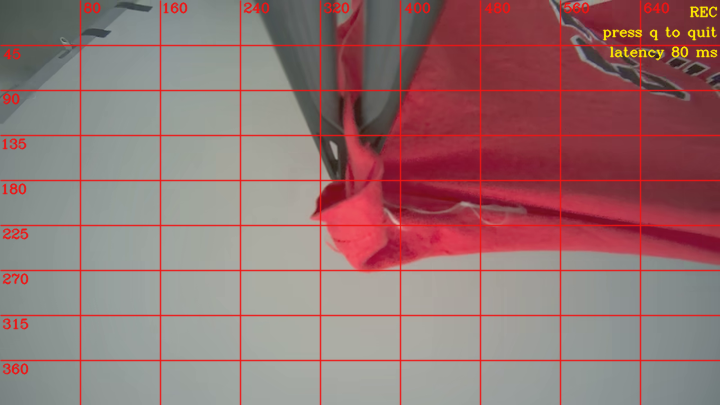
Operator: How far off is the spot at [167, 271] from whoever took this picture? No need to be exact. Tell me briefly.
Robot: Around 333 millimetres.
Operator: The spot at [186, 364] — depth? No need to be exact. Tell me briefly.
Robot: Estimated at 306 millimetres.
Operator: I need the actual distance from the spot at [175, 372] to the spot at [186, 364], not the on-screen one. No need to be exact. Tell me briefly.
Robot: Looks like 14 millimetres.
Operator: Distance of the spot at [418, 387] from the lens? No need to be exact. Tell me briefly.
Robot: Maybe 314 millimetres.
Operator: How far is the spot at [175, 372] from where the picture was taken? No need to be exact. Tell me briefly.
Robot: 303 millimetres, roughly.
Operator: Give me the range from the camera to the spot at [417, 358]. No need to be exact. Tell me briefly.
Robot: Depth: 324 millimetres.
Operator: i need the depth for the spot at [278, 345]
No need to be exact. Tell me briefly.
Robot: 319 millimetres.
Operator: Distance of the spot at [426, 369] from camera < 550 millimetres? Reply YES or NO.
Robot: YES
